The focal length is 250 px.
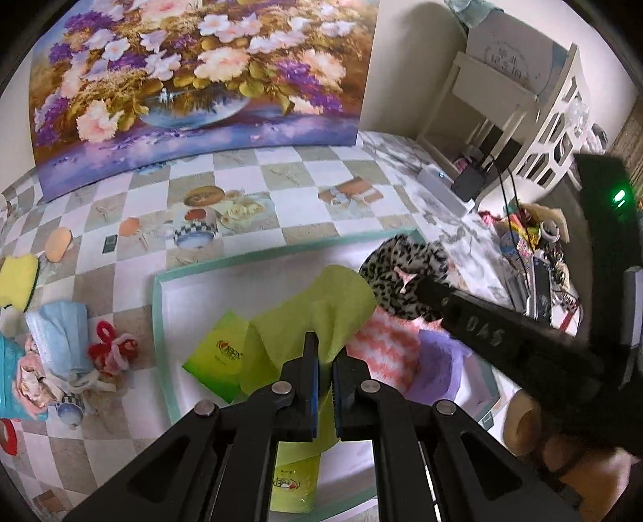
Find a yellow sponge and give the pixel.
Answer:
(18,279)

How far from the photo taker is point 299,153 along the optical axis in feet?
1.171

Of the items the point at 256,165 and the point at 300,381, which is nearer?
the point at 300,381

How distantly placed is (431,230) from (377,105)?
1.095 feet

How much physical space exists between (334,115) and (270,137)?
11.7 centimetres

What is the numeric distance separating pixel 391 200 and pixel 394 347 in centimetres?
23.0

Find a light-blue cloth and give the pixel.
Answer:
[60,329]

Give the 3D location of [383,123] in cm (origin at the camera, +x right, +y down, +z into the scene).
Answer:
(15.0, -36.1, 49.0)

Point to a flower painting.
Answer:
(193, 80)

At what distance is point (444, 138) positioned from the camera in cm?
58.0

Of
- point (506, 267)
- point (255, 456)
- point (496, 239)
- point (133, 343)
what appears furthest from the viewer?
point (496, 239)

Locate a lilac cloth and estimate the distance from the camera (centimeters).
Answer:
(438, 366), 18.5 centimeters

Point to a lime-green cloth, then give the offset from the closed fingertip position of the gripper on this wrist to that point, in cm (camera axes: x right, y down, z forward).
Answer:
(322, 309), offset (0.1, -1.9, -2.0)

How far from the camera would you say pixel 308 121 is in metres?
0.348

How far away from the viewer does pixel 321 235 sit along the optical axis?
28.4 cm

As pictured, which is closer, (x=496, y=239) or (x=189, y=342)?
(x=189, y=342)

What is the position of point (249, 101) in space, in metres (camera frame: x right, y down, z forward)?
(-0.105, -0.259, 0.289)

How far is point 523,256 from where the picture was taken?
1.110 ft

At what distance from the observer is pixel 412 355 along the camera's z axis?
0.210 metres

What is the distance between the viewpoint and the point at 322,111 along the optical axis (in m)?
0.342

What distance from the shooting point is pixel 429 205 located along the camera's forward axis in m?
0.373

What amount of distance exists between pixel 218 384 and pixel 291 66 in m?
0.410

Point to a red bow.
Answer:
(109, 345)
